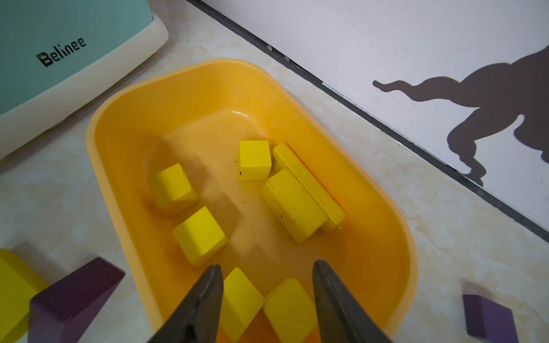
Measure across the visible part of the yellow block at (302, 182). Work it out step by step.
Actual size ≈ 9.0 cm
Opposite edges: (275, 147), (336, 226)
Size in the image = √((336 - 275)² + (226 - 147)²) = 100 px
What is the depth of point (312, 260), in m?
0.178
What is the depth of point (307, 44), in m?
0.322
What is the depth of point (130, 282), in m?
0.155
